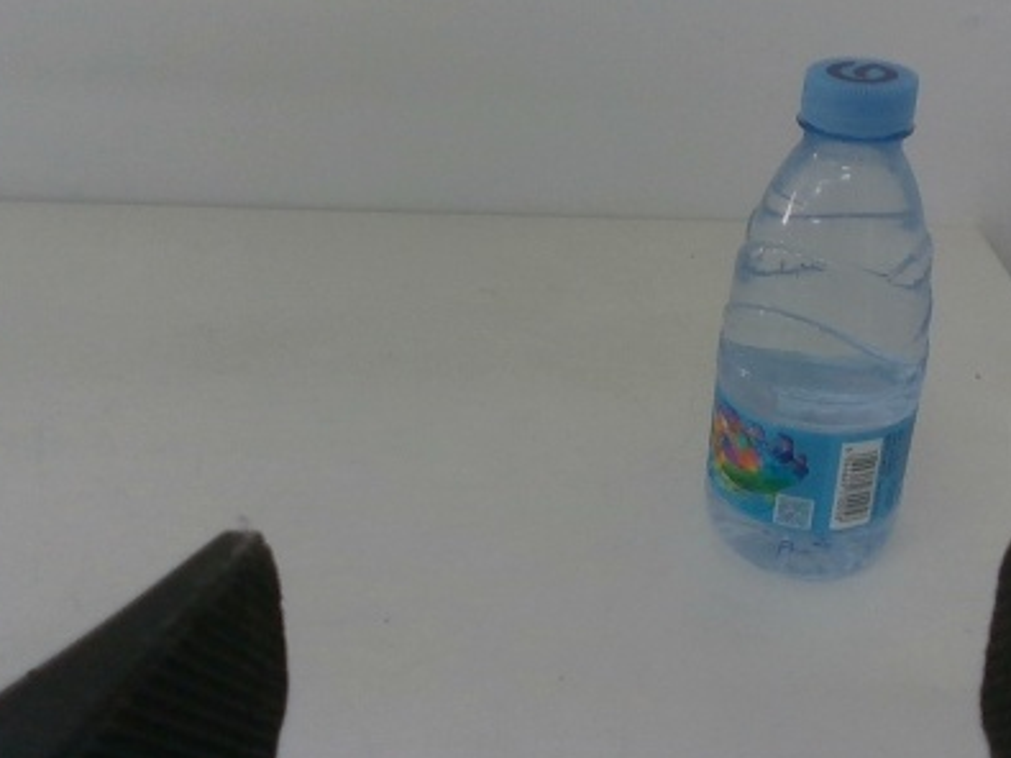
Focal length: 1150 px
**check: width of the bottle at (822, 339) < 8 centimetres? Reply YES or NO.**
YES

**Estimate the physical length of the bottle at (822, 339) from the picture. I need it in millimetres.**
161

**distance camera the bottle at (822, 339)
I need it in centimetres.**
33.9

